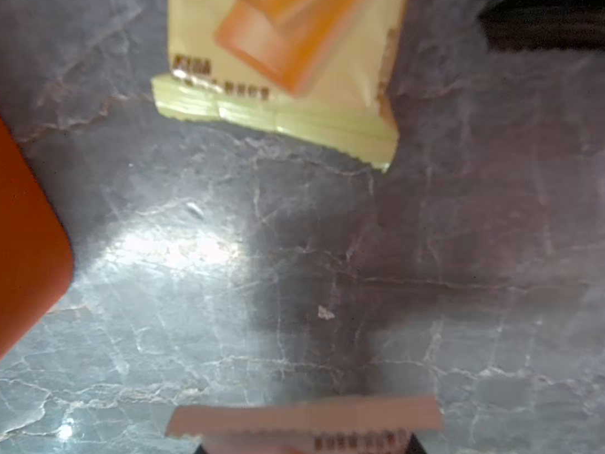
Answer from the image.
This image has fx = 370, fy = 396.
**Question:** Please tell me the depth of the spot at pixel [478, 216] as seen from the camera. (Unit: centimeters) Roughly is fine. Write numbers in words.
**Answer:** ten centimetres

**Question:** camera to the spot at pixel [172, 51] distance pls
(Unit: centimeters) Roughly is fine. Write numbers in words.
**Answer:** seven centimetres

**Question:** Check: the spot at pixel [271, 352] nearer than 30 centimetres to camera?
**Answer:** yes

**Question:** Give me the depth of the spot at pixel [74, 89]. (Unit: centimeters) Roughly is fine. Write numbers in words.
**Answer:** nine centimetres

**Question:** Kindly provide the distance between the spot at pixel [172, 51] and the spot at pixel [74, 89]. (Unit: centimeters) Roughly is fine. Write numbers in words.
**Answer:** four centimetres

